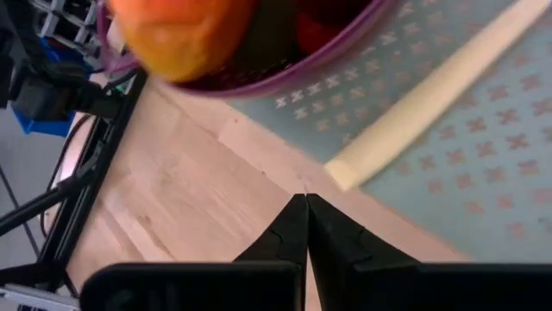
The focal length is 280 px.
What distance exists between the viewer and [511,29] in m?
0.119

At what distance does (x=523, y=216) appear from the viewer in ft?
0.370

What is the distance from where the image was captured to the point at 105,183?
0.531 meters

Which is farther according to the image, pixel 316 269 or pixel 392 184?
pixel 392 184

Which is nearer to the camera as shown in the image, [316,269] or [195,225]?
[316,269]

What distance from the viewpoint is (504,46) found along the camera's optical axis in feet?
0.392

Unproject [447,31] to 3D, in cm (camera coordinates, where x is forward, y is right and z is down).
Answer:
(13.1, 8.1, -5.9)

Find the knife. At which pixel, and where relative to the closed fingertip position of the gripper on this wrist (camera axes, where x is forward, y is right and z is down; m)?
(431, 95), offset (0.021, 0.062, -0.047)

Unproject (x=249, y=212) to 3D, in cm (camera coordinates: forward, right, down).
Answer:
(36.2, -3.6, 7.2)

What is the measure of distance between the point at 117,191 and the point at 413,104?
52.7 cm

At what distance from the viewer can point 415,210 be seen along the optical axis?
0.134 metres

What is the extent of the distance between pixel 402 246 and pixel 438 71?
19.5cm

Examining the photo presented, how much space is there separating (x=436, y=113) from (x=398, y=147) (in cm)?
2.3

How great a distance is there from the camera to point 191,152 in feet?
1.389

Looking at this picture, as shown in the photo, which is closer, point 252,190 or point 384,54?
point 384,54

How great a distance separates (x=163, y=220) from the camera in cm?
44.1

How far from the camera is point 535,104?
11.2 cm

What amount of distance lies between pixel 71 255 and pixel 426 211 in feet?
2.246
